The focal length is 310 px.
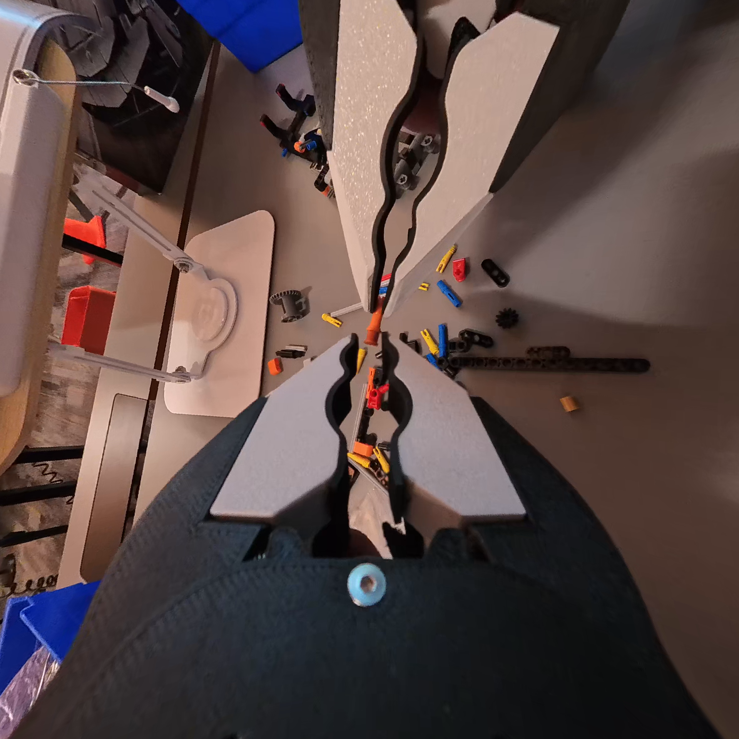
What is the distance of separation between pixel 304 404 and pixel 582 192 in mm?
218

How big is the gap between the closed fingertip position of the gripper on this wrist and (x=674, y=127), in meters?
0.211

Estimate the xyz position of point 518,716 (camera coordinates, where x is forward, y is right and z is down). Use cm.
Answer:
(3.8, 1.8, 4.2)

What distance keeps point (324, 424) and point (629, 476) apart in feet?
0.569

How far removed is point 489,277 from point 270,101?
1.171 feet

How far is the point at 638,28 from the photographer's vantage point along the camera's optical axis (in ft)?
0.621

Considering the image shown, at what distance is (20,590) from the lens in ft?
7.763

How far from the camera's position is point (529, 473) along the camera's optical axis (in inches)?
2.80

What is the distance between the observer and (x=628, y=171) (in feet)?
0.597

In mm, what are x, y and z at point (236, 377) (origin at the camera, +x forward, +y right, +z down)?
(323, -138, 9)

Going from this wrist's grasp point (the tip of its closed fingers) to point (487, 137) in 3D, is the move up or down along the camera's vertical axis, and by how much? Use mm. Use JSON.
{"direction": "up", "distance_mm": 59}

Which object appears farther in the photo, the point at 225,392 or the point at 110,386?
the point at 110,386

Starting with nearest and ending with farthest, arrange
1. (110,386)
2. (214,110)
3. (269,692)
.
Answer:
(269,692)
(214,110)
(110,386)

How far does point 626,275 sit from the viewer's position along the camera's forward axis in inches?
6.93

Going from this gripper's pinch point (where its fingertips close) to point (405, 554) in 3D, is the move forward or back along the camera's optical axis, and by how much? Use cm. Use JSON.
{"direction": "forward", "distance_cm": 6.2}

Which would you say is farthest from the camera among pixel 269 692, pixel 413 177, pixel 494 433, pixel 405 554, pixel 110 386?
pixel 110 386

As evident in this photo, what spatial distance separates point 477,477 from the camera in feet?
0.231

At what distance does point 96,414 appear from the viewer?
0.474 meters

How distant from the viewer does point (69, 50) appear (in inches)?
13.98

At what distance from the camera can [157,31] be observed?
0.405 m

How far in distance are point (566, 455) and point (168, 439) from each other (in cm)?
40.7

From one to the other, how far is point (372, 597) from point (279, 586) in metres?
0.015

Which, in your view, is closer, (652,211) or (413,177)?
(652,211)

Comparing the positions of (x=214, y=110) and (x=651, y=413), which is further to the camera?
(x=214, y=110)

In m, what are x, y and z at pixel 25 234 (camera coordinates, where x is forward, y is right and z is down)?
(0.190, -0.211, -0.083)

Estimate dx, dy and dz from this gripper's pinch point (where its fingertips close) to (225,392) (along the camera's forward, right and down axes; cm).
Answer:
(17.7, -15.3, 4.0)

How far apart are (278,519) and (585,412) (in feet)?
0.596
